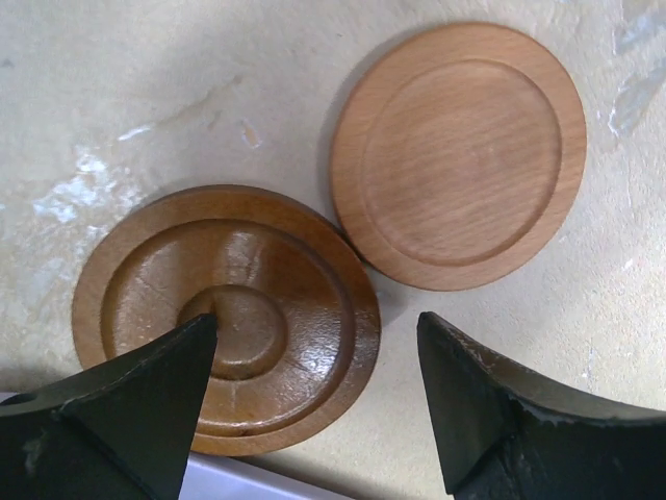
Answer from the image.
[request] What's the camera's distance to the point at [177, 53]?
[A] 12.3 cm
[B] 8.1 cm
[reply] [A] 12.3 cm
[request] Please tell me the depth of the point at [105, 265] as seen from the camera.
[A] 13.7 cm
[B] 22.6 cm
[reply] [A] 13.7 cm
[request] closest to cam between the point at [19, 248] and the point at [37, 43]?
[A] the point at [37, 43]
[B] the point at [19, 248]
[reply] [A] the point at [37, 43]
[request] How far away does the point at [234, 106] sit from the point where this was shot?
[A] 6.6 cm
[B] 13.0 cm
[reply] [B] 13.0 cm
[request] How far off is the point at [602, 25] from whoever took this picture?
[A] 27.1 cm
[B] 13.2 cm
[reply] [B] 13.2 cm
[request] What distance is the point at [400, 350] from the camera at?
[A] 23.7 cm
[B] 16.8 cm
[C] 11.9 cm
[reply] [B] 16.8 cm
